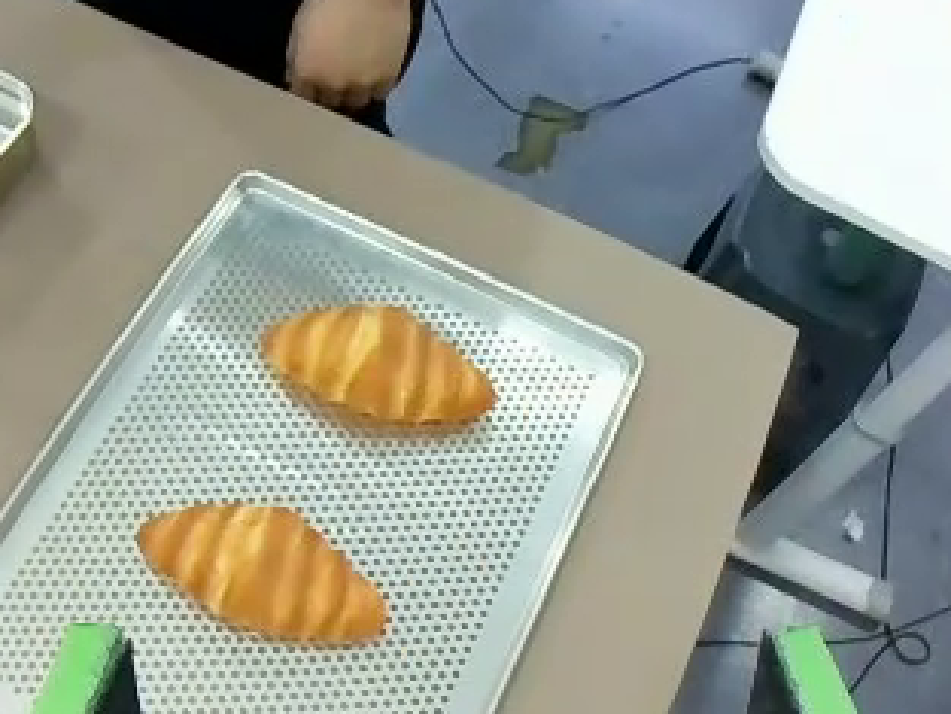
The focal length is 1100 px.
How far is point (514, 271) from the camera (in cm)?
75.5
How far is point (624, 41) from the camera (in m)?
2.13
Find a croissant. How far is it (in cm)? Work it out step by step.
Position in the image: (262, 572)
Opposite edges: (144, 556), (373, 585)
Size in the image = sqrt((373 - 144)^2 + (585 - 556)^2) = 231 px
True size: about 13.1 cm
Depth = focal length * true size / size in the image = 1100 * 13.1 / 231 = 62.4 cm
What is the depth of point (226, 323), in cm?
70.5
